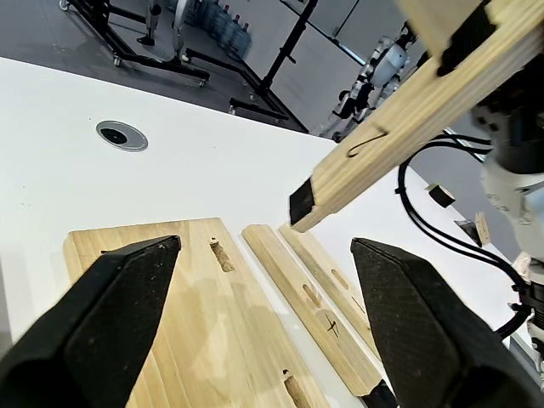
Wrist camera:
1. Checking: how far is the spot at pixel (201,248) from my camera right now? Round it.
25cm
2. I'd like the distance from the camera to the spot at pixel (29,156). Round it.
24cm
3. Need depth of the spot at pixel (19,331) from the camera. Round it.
16cm
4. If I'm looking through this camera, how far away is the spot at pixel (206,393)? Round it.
17cm
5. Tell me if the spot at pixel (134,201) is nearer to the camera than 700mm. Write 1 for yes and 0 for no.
1
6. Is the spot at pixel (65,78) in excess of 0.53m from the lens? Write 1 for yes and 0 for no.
0
